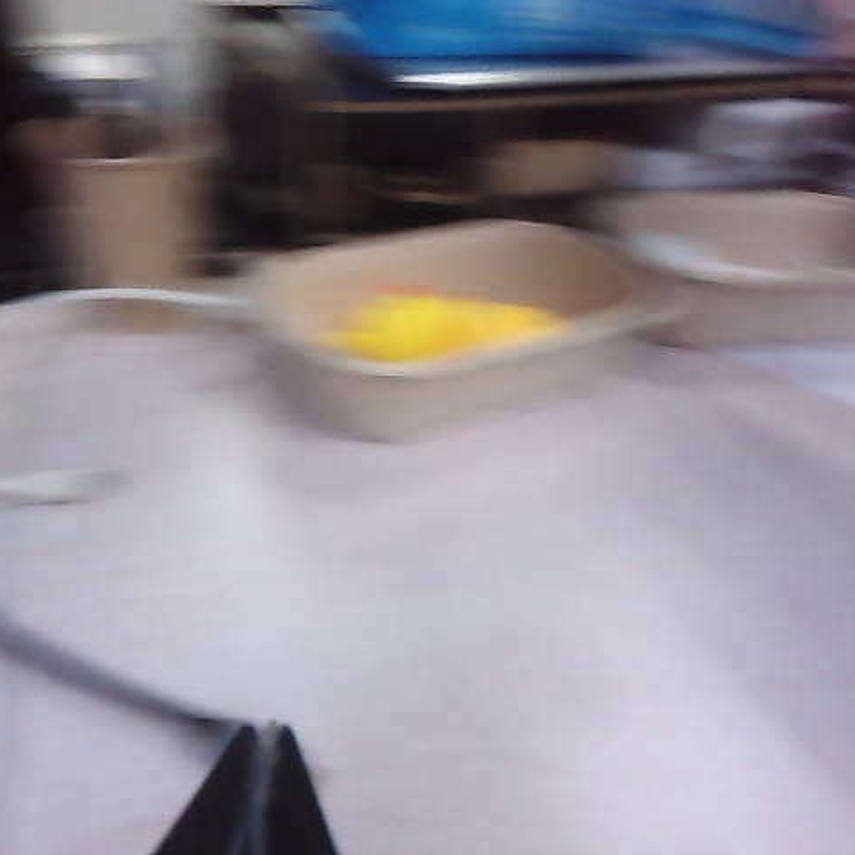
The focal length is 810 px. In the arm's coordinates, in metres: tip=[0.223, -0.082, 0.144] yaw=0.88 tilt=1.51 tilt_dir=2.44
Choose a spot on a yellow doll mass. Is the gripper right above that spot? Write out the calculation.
Yellow doll mass: pixel (430, 325)
Going straight down, the gripper lands: below the image
Error right in the image ~ 0.048 m
Error up in the image ~ 0.276 m
Image right, in the arm's axes = (cos(yaw), sin(yaw)) = (cos(0.88), sin(0.88)) = (0.637, 0.771)
Image up, in the arm's axes = (-sin(yaw), cos(yaw)) = (-0.771, 0.637)
Move = error right * image right + error up * image up = 0.048 * (0.637, 0.771) + 0.276 * (-0.771, 0.637) = (-0.182, 0.213) m
Goal = tip + move = (0.223, -0.082) + (-0.182, 0.213) = (0.041, 0.131) m
Length of the move = sqrt((-0.182)**2 + 0.213**2) = 0.280 m
Lined up (within 0.02 m)? 0.280 >= 0.02, so no
